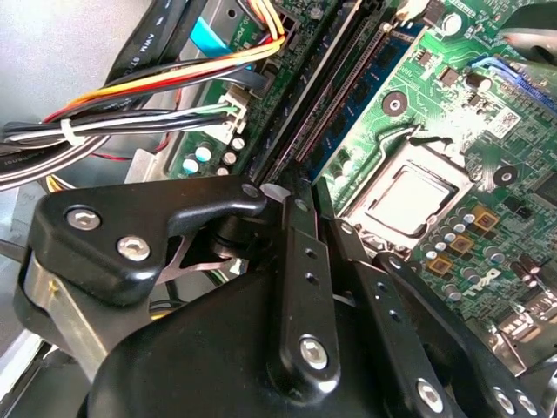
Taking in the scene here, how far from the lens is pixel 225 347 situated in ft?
0.220

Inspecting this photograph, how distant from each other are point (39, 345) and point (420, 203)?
206 millimetres

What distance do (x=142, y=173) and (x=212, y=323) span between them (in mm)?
142

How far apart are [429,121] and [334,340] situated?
5.21 inches

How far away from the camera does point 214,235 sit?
0.363 ft

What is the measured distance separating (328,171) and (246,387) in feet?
0.437

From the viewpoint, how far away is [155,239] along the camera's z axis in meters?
0.078

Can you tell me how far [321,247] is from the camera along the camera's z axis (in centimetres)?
10.4

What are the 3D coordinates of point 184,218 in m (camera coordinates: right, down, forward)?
(-0.025, 0.003, 0.091)

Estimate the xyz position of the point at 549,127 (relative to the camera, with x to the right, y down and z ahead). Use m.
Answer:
(0.134, -0.039, 0.167)

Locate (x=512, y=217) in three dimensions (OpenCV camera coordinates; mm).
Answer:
(133, 6, 193)

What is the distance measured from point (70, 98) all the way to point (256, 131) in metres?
0.102

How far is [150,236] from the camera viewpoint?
7.9cm

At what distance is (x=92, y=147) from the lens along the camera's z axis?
129mm

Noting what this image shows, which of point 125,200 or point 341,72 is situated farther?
point 341,72

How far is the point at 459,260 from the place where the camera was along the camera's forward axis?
0.210 m

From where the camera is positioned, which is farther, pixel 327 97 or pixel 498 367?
pixel 327 97

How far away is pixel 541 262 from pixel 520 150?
0.083 metres

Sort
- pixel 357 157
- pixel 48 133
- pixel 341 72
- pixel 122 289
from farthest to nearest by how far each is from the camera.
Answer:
1. pixel 357 157
2. pixel 341 72
3. pixel 48 133
4. pixel 122 289

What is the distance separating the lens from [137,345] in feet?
0.198

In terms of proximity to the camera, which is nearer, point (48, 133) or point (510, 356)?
point (48, 133)

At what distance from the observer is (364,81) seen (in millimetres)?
149

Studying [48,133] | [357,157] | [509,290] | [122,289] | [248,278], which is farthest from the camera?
[509,290]
